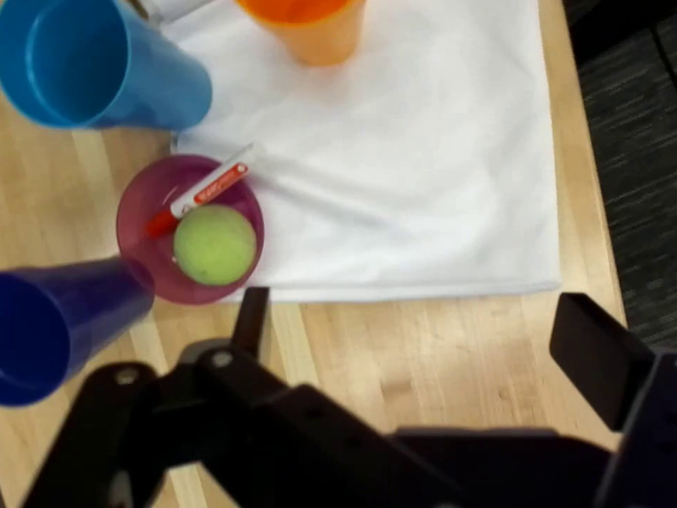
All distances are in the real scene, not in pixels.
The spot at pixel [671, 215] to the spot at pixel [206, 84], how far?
around 136 cm
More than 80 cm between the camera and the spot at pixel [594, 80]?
yes
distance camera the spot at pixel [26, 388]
around 34 cm
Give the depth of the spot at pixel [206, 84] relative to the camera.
around 41 cm
